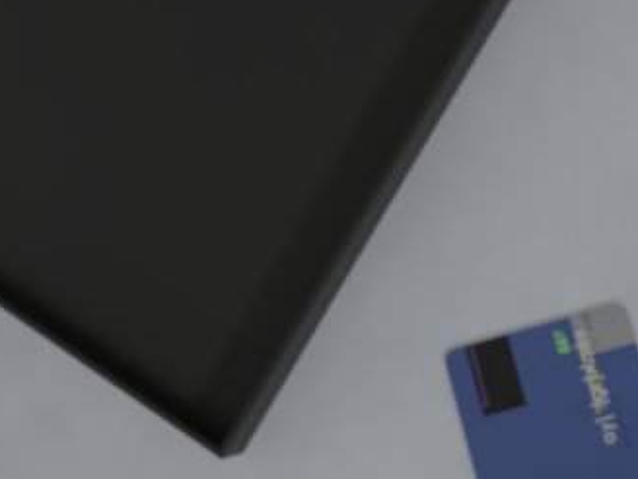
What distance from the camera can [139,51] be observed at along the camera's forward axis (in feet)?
1.225

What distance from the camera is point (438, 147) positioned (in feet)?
1.132

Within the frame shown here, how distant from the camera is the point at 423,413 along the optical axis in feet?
1.120

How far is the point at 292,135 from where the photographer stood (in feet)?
1.168

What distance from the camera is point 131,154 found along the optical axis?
0.372 m

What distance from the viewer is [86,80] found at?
0.378 metres

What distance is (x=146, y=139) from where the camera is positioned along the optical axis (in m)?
0.371
